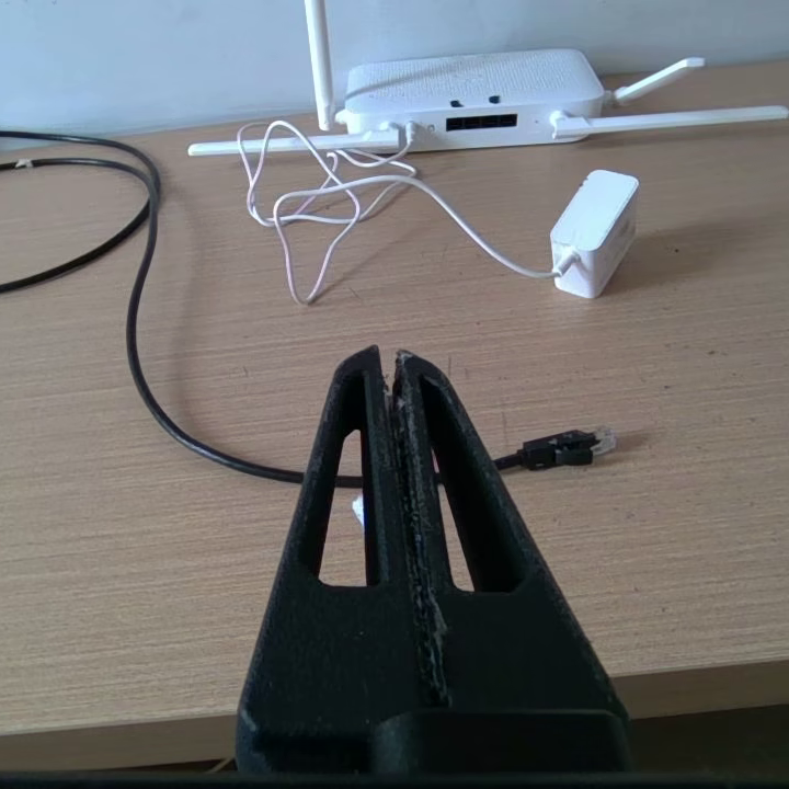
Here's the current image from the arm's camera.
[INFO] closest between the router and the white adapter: The white adapter.
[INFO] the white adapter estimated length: 7.3 cm.
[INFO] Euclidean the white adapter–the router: 23.2 cm.
